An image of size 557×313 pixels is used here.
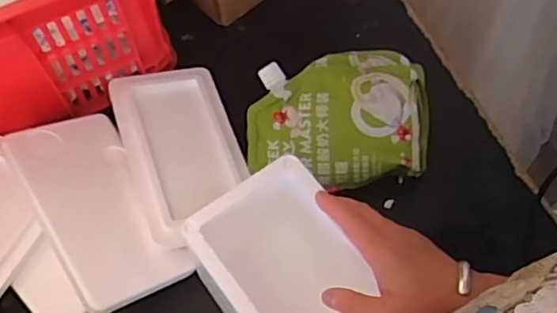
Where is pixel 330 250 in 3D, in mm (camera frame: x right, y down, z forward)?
(55, 100, 617)

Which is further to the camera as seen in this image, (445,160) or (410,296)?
(445,160)

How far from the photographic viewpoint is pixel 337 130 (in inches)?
24.94

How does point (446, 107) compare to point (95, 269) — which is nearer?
point (95, 269)

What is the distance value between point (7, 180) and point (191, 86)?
22.7cm

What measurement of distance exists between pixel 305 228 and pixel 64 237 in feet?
0.79

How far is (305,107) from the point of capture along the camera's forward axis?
64.1 centimetres

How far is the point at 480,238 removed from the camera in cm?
64.4

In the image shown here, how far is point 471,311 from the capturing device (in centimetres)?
35.0

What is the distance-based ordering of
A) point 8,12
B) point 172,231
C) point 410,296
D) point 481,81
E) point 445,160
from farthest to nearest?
point 481,81 > point 445,160 > point 172,231 > point 8,12 > point 410,296

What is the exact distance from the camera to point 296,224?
0.61m

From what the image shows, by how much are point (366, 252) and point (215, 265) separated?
0.415 feet

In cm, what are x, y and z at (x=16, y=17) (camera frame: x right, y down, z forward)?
(-24.5, -13.0, 54.7)

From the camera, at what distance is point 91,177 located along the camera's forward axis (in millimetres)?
626

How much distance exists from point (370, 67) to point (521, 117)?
0.40m

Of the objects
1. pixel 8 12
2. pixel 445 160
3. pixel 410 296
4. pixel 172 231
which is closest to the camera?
pixel 410 296

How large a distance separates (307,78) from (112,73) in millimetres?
228

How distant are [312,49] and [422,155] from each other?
22.8 centimetres

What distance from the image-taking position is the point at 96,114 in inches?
26.77

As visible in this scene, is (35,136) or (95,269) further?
(35,136)

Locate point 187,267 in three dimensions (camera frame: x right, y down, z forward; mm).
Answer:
(-92, 113, 597)

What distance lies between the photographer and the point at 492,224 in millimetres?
648

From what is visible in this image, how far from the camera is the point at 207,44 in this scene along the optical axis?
769 mm
